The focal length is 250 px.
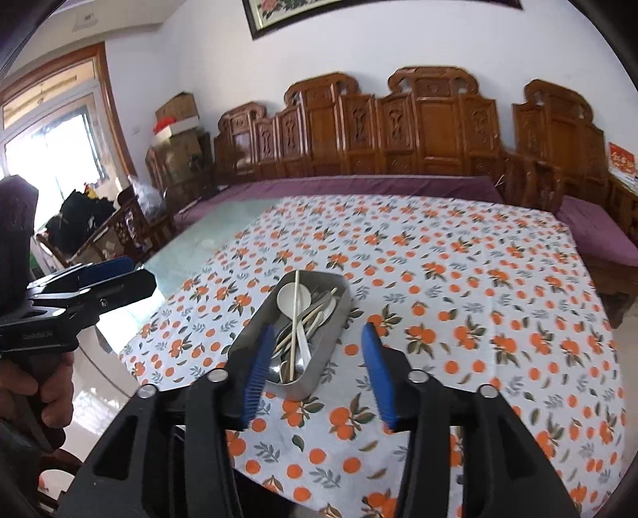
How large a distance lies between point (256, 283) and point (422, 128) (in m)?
1.220

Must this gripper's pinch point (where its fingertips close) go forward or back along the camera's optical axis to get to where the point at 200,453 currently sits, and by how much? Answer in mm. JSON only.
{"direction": "back", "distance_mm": 87}

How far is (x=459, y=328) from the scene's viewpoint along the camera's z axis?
327 mm

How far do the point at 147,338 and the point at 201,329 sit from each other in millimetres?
160

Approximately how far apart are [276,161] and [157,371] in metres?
1.592

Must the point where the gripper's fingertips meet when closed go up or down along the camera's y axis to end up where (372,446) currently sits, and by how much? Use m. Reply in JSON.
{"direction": "down", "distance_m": 0.170}

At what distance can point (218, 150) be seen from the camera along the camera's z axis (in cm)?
184.2

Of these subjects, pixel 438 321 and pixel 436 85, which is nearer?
pixel 438 321

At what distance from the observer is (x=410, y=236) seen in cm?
55.1

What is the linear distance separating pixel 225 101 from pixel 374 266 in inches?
78.40

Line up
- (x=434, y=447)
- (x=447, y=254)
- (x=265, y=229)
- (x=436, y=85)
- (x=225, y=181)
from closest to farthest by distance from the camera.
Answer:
(x=434, y=447)
(x=447, y=254)
(x=265, y=229)
(x=436, y=85)
(x=225, y=181)

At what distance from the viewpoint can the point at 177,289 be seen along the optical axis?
1.919ft

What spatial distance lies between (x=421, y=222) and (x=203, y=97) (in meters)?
2.193

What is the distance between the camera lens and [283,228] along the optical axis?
72.3 cm

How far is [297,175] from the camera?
1.598 meters

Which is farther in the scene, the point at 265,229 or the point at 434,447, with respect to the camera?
the point at 265,229

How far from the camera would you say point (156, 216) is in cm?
163.1

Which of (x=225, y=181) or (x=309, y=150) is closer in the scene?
(x=309, y=150)

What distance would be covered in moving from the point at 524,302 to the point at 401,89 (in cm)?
130.8

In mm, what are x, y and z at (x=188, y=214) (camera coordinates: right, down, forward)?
(-898, -375, 1505)

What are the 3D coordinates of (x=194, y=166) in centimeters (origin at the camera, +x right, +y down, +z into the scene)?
(-99.8, -82.9, 168.7)

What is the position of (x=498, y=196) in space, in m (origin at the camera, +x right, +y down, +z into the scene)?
(0.820, -0.329, 0.857)

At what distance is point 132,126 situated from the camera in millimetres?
1502

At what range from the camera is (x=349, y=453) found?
0.739 feet

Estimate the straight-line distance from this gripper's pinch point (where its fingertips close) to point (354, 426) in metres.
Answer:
0.204

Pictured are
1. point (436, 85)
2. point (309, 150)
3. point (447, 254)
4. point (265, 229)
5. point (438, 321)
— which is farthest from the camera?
point (309, 150)

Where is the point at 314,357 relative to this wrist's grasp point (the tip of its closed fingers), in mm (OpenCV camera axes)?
(-6, 75, 167)
